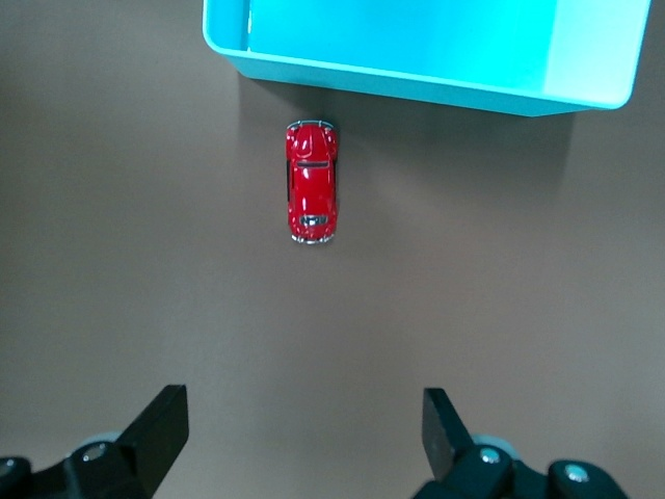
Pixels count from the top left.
Measured point to point, the toy at column 313, row 181 and the surface at column 508, row 316 are 26.2cm apart.
The range from the camera to the toy at column 313, row 181 is 36.3cm.
The surface at column 461, row 453 lies at a distance from the surface at column 243, row 278 of about 31.6cm.
From the viewpoint of this photo, the surface at column 71, row 272 is 37.8cm away.
The range from the camera to the surface at column 243, row 278 is 39.9cm.
The surface at column 71, row 272 lies at a distance from the surface at column 329, row 435 of about 30.9cm.
